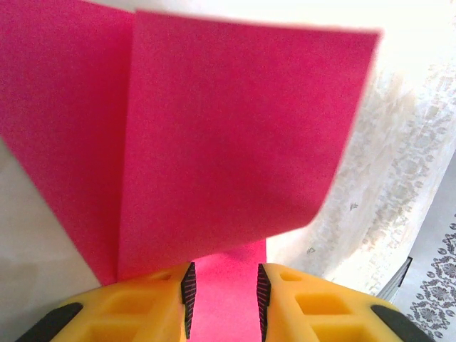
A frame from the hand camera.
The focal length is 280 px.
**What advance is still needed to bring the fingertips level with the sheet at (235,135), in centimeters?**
1.2 centimeters

